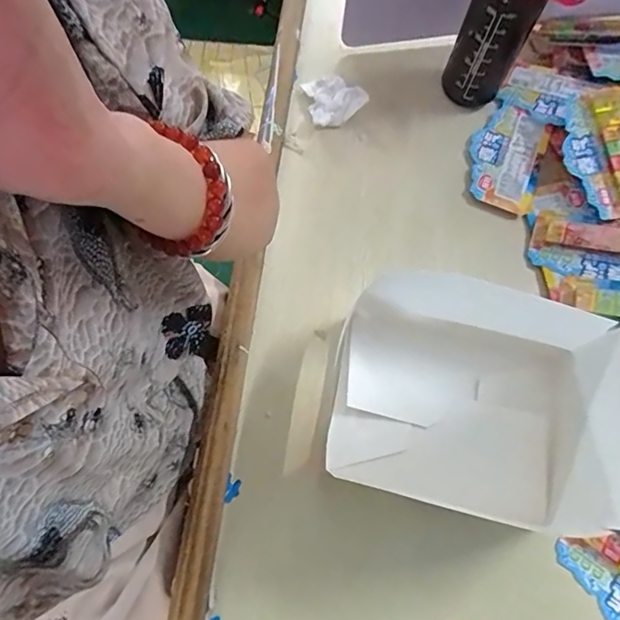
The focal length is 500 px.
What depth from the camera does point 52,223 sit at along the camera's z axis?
22.7 centimetres

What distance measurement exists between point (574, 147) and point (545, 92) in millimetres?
98

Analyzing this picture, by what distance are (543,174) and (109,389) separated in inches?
19.38

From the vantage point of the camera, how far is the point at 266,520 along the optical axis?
0.43 meters

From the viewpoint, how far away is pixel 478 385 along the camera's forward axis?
46.0 centimetres

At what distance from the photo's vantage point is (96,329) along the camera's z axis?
0.853ft

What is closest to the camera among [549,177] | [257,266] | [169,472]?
[169,472]

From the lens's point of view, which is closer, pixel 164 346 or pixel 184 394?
pixel 164 346

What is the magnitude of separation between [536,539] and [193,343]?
0.33 m

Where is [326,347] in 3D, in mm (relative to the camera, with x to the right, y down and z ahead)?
(16, 36, 484)

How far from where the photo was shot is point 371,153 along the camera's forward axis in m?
0.57

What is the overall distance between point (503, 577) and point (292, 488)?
0.19 m

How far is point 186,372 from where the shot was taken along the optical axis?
0.44 meters

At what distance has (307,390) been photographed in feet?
1.53

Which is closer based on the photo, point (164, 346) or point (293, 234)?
point (164, 346)

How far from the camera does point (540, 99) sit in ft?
1.91

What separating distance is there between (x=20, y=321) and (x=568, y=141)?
54.1 cm

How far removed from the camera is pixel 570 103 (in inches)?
22.03

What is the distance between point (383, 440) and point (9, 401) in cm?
32.3

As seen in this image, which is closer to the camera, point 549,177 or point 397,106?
point 549,177

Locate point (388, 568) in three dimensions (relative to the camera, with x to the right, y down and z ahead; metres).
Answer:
(0.065, 0.215, 0.417)

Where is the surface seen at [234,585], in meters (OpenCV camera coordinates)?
(-0.062, 0.225, 0.409)

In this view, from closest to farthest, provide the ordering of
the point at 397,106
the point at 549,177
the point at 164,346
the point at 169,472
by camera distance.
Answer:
1. the point at 164,346
2. the point at 169,472
3. the point at 549,177
4. the point at 397,106
